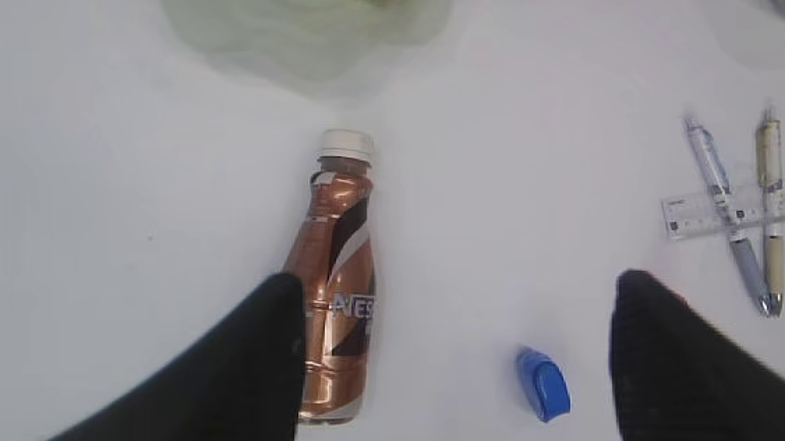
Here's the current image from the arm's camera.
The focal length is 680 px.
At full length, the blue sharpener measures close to 0.042 m.
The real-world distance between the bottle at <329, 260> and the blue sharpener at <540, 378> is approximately 0.144 m.
